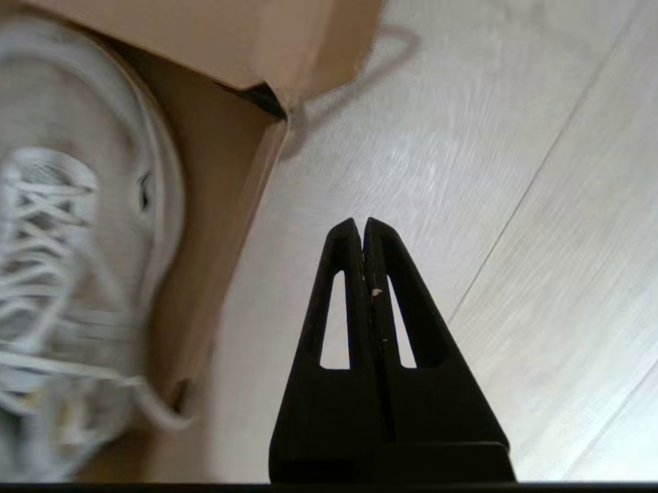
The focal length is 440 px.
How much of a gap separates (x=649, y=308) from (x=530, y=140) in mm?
163

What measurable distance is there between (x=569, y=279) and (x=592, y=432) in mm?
157

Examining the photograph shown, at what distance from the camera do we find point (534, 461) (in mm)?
373

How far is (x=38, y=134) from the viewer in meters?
0.22

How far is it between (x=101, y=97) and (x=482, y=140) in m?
0.21

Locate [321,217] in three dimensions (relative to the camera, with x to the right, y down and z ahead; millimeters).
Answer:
(-5, -18, 267)

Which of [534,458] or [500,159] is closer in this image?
[500,159]

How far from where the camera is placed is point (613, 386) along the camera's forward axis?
0.34 m

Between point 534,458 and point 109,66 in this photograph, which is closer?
point 109,66

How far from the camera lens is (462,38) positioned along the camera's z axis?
0.23 meters

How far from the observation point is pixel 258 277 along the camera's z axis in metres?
0.28

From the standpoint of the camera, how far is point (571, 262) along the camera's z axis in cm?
28.9

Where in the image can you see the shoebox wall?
[220, 205]

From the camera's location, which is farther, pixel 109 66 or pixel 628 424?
pixel 628 424

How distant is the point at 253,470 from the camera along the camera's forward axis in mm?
368

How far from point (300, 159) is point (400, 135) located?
0.06 metres

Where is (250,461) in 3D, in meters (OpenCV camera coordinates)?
(-0.065, 0.177, 0.360)

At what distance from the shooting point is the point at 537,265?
0.946ft
